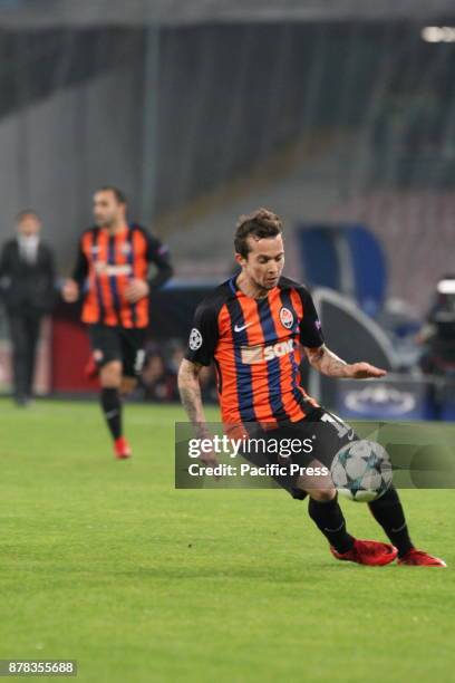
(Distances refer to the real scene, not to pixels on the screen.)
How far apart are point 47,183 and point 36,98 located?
167 cm

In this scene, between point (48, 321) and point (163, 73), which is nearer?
point (48, 321)

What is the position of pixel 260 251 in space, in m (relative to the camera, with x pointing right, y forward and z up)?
(0.14, 14.20, 0.37)

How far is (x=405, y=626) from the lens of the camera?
12.0 meters

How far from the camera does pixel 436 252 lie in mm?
60250

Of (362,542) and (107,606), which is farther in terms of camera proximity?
(362,542)

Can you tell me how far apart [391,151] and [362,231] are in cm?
1079

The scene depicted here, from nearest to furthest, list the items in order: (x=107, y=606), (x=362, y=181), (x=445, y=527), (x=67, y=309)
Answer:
1. (x=107, y=606)
2. (x=445, y=527)
3. (x=67, y=309)
4. (x=362, y=181)

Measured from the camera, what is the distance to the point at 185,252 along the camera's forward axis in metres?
63.2

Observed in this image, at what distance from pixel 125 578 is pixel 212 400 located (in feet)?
86.0

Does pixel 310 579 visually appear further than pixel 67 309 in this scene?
No

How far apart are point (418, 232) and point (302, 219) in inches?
103

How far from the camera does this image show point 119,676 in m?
10.2

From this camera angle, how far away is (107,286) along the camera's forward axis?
2580cm

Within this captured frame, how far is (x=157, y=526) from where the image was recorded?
1795 centimetres

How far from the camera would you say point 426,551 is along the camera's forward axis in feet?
52.5

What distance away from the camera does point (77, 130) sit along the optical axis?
6606 cm

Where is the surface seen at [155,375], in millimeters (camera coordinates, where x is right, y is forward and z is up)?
(-866, 41375, -409)

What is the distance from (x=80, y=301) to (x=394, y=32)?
23.6 meters

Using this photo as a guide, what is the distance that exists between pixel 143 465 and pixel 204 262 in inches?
1473

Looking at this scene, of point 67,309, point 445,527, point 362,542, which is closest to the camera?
point 362,542

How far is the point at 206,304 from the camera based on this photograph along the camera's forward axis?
48.2ft

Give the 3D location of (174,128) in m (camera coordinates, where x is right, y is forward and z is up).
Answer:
(-1.03, 67.06, 4.14)
